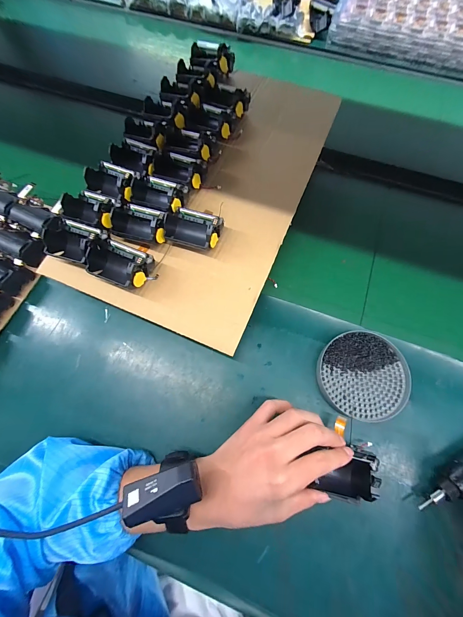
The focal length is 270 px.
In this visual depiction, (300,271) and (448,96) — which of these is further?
(448,96)

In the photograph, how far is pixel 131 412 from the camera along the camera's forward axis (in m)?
0.358

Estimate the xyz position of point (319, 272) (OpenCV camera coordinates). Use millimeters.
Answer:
(143, -59, 435)

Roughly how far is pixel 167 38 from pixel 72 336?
75.7 cm

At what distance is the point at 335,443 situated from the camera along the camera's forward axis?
0.901ft

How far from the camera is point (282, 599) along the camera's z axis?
295 mm

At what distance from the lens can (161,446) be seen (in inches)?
13.28

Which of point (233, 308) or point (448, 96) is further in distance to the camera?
point (448, 96)

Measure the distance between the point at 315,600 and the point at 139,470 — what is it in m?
0.238

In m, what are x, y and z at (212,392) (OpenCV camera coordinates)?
(-0.026, 0.114, 0.365)

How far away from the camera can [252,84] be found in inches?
19.95

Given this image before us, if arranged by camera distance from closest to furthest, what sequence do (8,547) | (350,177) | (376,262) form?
(8,547)
(376,262)
(350,177)

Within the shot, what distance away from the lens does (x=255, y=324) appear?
39.2 cm

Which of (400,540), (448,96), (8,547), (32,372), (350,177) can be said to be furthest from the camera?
(448,96)

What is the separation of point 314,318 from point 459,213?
36.6 centimetres

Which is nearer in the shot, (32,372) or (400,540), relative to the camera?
(400,540)

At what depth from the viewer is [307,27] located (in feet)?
2.053

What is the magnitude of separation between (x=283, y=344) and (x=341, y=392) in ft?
0.317

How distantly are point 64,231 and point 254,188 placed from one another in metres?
0.286

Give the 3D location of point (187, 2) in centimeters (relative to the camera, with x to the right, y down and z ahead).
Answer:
(-10.4, -72.0, 63.3)

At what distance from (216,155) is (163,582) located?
25.16 inches

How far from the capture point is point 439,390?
0.364m

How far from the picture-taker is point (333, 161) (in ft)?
1.646
